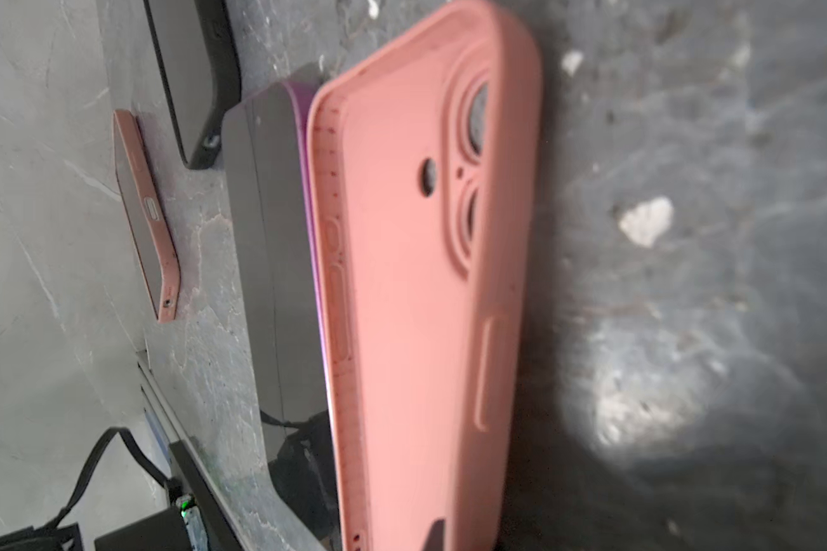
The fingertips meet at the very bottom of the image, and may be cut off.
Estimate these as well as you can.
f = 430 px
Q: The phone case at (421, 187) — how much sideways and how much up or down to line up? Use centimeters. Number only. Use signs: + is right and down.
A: (-0.8, -6.5)
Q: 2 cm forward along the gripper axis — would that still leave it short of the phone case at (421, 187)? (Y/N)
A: Y
